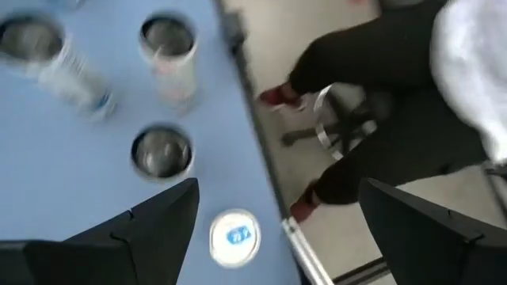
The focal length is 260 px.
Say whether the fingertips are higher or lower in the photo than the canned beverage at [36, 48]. The fingertips are lower in the photo.
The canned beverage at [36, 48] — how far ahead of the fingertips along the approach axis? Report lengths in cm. Still 14.9 cm.
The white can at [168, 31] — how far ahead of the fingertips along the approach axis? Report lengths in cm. Still 19.6 cm.
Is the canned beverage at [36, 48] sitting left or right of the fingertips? My answer: left.
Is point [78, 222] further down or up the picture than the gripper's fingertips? In the picture, point [78, 222] appears further down.
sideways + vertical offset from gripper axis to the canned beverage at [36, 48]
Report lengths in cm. Shift 21.0 cm left and 5.9 cm up.
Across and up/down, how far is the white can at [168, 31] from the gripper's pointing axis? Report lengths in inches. Shift 4.1 in left and 3.0 in up.
